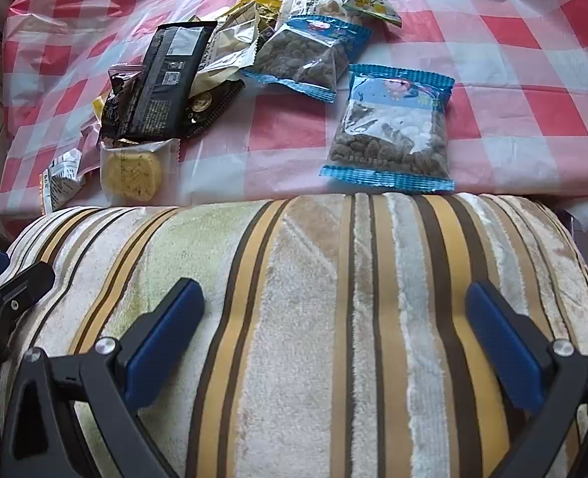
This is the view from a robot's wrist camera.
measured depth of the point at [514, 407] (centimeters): 7.1
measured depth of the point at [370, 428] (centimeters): 8.1
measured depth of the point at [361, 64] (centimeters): 20.1
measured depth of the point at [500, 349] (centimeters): 7.7
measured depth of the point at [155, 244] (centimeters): 14.4
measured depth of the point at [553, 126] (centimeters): 16.7
